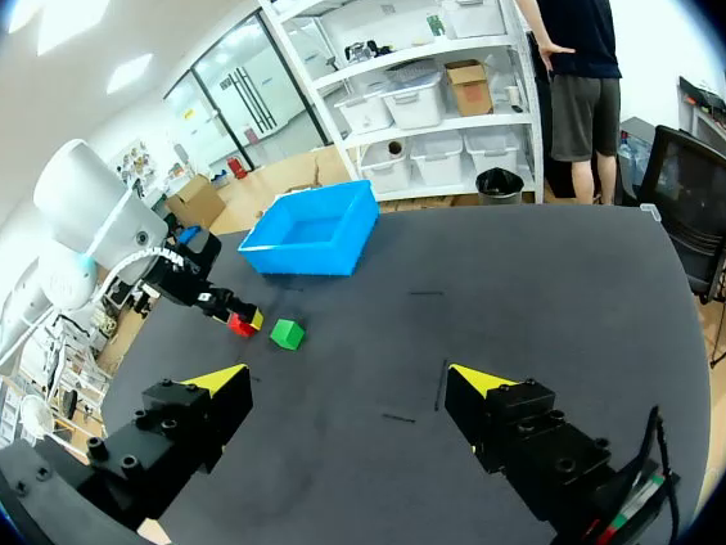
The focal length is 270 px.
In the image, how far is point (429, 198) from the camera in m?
1.62

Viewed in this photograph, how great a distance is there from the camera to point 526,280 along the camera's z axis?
29.2 cm

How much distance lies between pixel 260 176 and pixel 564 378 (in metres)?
3.86

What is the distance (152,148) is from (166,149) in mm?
296

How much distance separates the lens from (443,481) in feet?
0.61

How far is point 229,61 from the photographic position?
8.499ft

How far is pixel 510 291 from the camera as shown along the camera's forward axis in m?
0.29

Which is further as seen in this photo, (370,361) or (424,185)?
(424,185)

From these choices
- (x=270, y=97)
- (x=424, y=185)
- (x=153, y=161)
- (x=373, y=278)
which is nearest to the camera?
(x=373, y=278)

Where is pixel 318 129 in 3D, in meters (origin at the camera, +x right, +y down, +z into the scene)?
(-0.588, -1.895, 3.206)

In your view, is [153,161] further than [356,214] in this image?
Yes

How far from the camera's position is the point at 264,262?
0.48 m

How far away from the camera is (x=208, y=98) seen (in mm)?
3026

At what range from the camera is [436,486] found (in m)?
0.18

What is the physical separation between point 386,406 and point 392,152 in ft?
4.52

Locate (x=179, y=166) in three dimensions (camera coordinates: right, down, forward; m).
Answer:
(-3.191, -1.860, 3.684)

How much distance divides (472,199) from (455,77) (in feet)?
2.47

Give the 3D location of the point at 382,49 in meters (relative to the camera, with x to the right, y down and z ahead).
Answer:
(0.114, -1.268, 1.157)

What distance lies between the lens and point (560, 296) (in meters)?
0.26

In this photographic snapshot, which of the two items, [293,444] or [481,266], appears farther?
[481,266]

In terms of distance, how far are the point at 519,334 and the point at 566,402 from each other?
94mm

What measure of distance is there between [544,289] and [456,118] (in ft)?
3.87

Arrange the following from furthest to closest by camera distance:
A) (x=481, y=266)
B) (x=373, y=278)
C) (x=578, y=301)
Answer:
1. (x=373, y=278)
2. (x=481, y=266)
3. (x=578, y=301)
